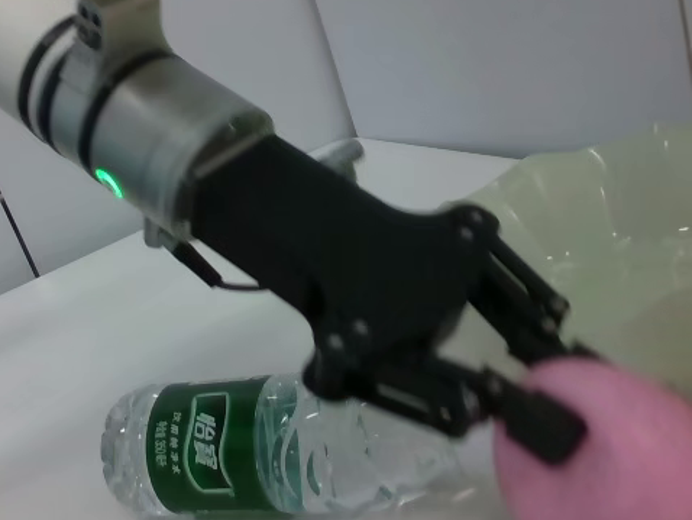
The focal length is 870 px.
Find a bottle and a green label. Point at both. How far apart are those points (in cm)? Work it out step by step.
Bottle: pixel (249, 445), depth ~ 36.2 cm
Green label: pixel (201, 423), depth ~ 37.4 cm
Difference in the image plane ~ 2.1 cm
Depth difference = 37.4 - 36.2 = 1.2 cm
Straight-line distance = sqrt(difference in the image plane**2 + depth difference**2) = sqrt(2.1**2 + 1.2**2) = 2.4 cm
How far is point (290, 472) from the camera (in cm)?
35.8
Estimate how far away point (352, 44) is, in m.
0.85
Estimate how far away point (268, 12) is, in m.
0.88
